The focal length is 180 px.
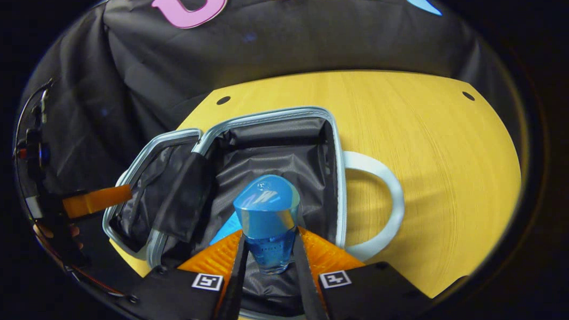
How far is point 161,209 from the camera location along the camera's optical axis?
0.646ft

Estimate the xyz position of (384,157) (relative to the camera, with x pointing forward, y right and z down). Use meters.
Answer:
(0.274, 0.182, -0.004)

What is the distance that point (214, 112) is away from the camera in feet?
1.702

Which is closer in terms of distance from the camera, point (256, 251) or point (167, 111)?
point (256, 251)

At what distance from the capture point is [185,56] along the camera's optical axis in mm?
465

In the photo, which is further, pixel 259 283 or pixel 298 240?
pixel 259 283

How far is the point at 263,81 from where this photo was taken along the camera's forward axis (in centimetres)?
57.7

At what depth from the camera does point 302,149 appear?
309mm

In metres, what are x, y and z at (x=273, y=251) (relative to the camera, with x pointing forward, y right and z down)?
(0.118, -0.007, 0.082)

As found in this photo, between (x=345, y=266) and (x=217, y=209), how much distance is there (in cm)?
24.3

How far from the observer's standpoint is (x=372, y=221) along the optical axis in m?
0.211

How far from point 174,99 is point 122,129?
309 mm

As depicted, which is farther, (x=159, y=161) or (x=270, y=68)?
(x=270, y=68)

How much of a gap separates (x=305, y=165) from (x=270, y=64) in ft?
1.489

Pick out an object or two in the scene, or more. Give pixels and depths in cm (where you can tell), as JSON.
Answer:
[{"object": "clear blue bottle", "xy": [268, 211]}, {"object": "bare wooden table", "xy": [435, 136]}, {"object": "suitcase", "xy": [301, 114], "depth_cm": 27.3}, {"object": "tube", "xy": [226, 231]}]

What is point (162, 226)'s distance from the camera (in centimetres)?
18.3

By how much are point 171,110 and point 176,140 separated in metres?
0.508

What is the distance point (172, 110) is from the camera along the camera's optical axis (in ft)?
2.311
